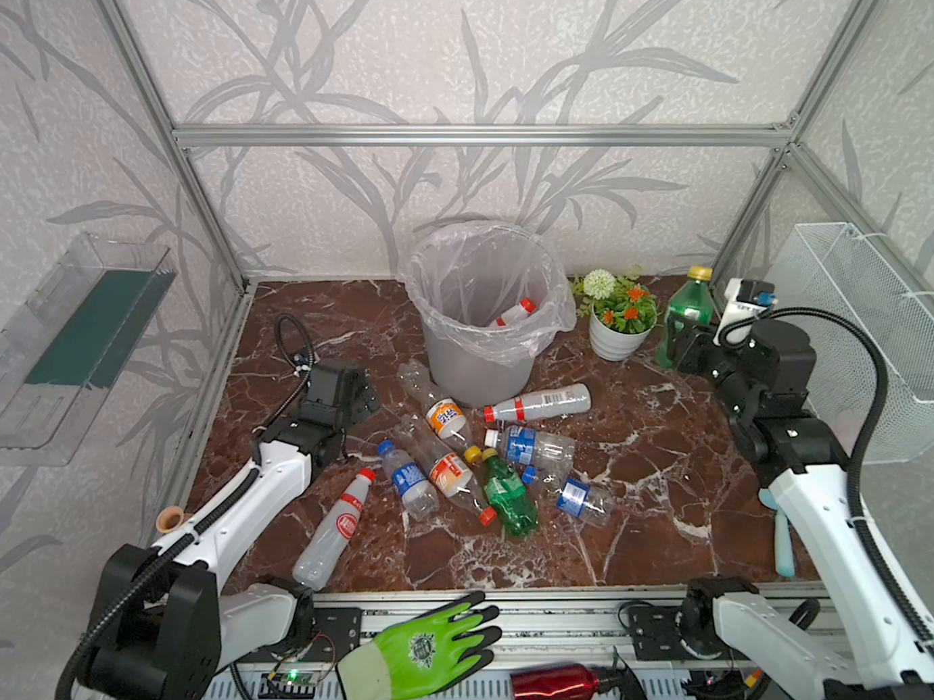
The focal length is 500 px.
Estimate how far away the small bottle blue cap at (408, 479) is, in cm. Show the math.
Endpoints: (386, 438), (431, 520)
Physical size ≈ 16.9 cm
Size in the image = √((431 - 386)² + (520 - 438)²) = 94 px
Depth = focal length × physical size / size in the image = 500 × 16.9 / 94 = 89.9 cm
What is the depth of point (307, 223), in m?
1.147
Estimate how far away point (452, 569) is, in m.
0.817
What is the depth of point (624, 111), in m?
0.953
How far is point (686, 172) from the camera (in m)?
1.053
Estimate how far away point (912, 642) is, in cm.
39.4
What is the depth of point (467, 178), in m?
1.063
